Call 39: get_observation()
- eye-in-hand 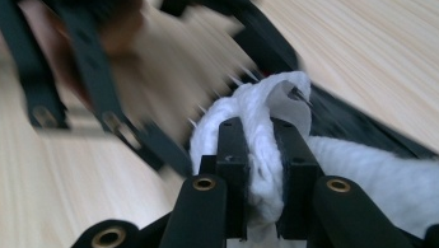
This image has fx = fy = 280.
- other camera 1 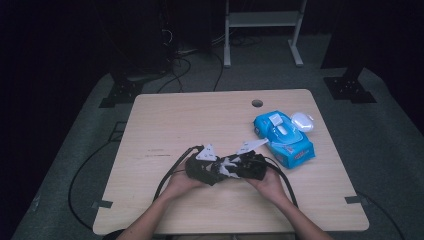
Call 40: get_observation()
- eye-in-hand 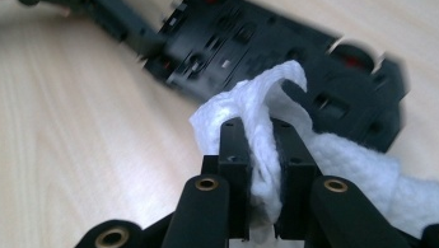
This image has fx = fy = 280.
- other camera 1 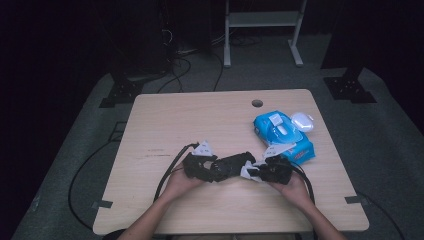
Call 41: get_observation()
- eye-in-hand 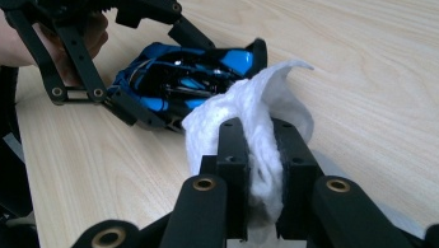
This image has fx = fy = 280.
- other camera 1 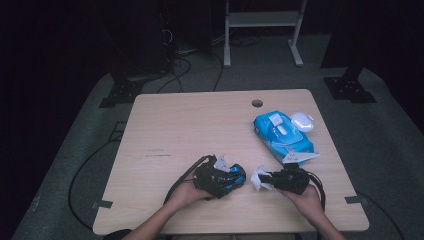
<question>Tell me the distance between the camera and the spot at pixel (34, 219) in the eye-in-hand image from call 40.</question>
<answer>0.157 metres</answer>
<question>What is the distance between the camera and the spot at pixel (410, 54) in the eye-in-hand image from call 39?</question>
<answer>0.176 metres</answer>
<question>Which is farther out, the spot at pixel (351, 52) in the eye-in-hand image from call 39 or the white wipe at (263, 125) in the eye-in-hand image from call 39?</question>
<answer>the spot at pixel (351, 52) in the eye-in-hand image from call 39</answer>
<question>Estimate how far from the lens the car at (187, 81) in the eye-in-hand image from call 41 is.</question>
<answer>0.188 metres</answer>
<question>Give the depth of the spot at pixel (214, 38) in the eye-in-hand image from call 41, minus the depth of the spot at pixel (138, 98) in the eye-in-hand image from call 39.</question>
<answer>0.072 metres</answer>
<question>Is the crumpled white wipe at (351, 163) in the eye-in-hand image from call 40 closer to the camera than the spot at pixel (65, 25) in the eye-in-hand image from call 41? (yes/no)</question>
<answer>yes</answer>
